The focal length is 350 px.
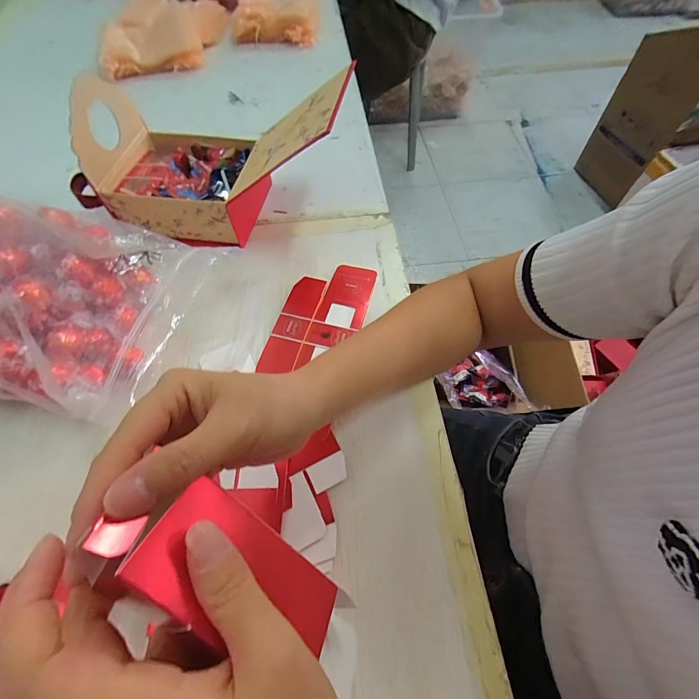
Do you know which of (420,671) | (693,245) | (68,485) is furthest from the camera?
(68,485)

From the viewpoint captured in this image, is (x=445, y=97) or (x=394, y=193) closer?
(x=394, y=193)

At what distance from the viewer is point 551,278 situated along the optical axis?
24.4 centimetres

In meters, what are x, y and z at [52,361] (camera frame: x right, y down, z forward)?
(-0.233, 0.009, 0.276)

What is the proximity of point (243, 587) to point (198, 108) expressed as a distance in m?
0.674

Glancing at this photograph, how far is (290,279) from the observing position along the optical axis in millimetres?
375

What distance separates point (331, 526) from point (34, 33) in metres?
0.937

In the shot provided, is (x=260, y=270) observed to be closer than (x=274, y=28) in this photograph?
Yes

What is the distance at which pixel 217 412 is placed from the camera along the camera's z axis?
0.515 ft

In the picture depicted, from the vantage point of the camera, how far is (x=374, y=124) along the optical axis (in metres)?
1.821

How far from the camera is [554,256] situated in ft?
0.809

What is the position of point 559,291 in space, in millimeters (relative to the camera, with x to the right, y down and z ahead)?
(144, -40, 242)

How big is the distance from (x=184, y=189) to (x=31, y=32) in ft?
1.975

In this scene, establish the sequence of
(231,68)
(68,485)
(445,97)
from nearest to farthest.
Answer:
(68,485)
(231,68)
(445,97)

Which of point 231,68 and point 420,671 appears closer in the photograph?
point 420,671

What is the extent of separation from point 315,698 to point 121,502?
95 millimetres

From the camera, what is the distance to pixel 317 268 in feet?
1.264

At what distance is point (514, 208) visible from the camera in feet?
4.884

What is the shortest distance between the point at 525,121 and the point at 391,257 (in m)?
1.941

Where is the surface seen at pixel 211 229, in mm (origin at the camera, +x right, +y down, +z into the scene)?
(-149, -130, 380)

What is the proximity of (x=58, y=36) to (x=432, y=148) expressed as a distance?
1.433m

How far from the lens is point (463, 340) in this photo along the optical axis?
11.69 inches

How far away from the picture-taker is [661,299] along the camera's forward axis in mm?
197
